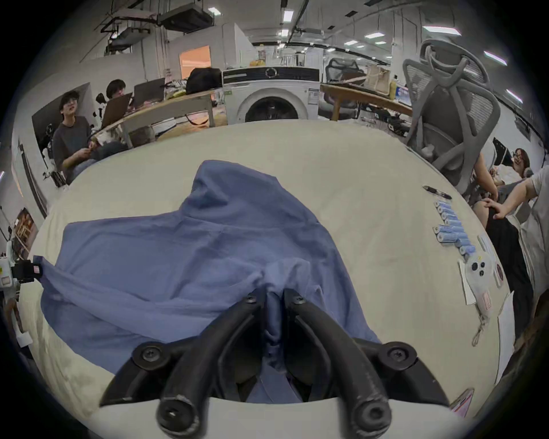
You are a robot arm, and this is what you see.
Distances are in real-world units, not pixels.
Q1. Checking: how far is point (303, 252) from point (223, 273)?
A1. That's roughly 91 mm.

Q2. how far away is point (184, 283) from the camera in this shot
A2. It's roughly 153 mm from the lens.

Q3. From the camera, how far is point (303, 252)?
A3. Somewhere near 177 mm.

